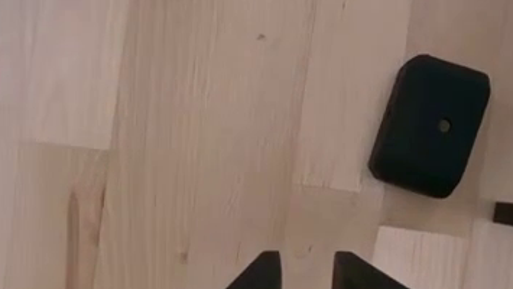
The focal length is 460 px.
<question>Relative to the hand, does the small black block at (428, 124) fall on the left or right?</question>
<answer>right</answer>
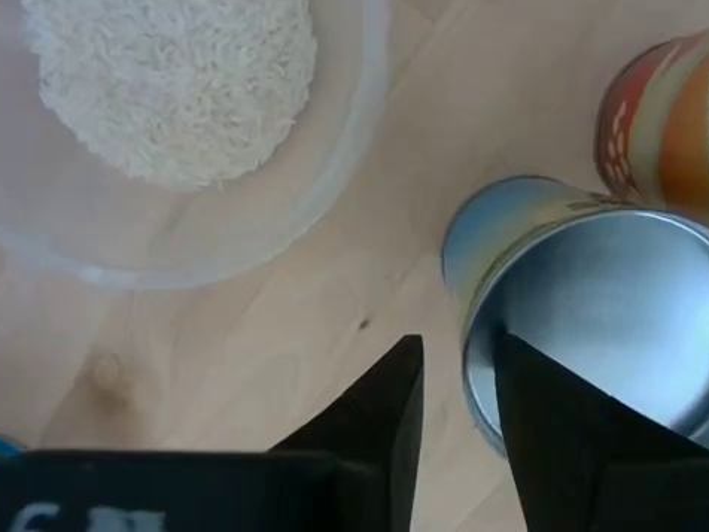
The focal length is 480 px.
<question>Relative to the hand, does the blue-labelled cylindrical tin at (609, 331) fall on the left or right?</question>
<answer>right</answer>
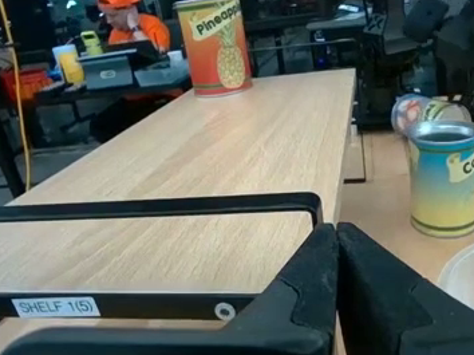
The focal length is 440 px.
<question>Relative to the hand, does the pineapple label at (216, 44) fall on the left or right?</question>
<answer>left</answer>
